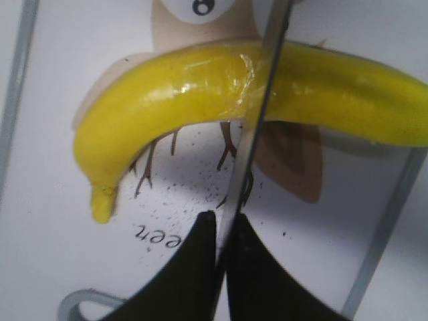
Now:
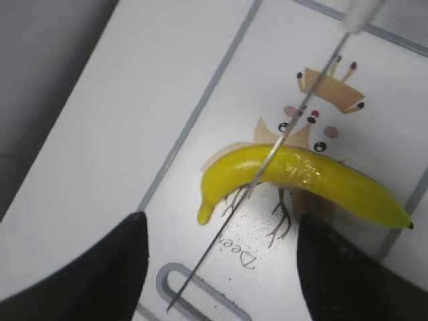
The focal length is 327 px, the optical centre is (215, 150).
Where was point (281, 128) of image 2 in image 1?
[198, 8]
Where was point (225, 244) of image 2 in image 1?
[152, 239]
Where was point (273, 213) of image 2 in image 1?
[219, 168]
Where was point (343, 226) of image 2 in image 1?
[337, 159]
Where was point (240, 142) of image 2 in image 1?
[128, 56]
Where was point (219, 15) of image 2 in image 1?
out of view
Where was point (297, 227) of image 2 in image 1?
[262, 181]
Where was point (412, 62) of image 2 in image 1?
out of view
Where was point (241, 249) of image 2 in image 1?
[182, 240]
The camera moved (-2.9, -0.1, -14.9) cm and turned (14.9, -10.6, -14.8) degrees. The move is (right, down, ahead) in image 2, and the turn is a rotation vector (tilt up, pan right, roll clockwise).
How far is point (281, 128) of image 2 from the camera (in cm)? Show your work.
In image 1: (198, 8)
Lens distortion: small
Without the rotation = (198, 8) rotated by (-14.9, 10.6, 14.8) degrees = (282, 107)
Disparity in y = 107 - 128 = -21 px
Pixels from centre = 107 - 150 = -43 px
Depth = (focal length · move down - pixels from centre · move ahead) / disparity = (327 · (-0.1) - (-43) · (-14.9)) / (-21) = (-32.7 - 640.7) / (-21) = -673.4 / (-21) = 32.1 cm
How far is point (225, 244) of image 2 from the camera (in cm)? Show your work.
In image 1: (152, 239)
Lens distortion: small
Without the rotation = (152, 239) rotated by (-14.9, 10.6, 14.8) degrees = (176, 321)
Disparity in y = 321 - 244 = 77 px
Pixels from centre = 321 - 150 = 171 px
Depth = (focal length · move down - pixels from centre · move ahead) / disparity = (327 · (-0.1) - 171 · (-14.9)) / 77 = (-32.7 - (-2547.9)) / 77 = 2515.2 / 77 = 32.7 cm
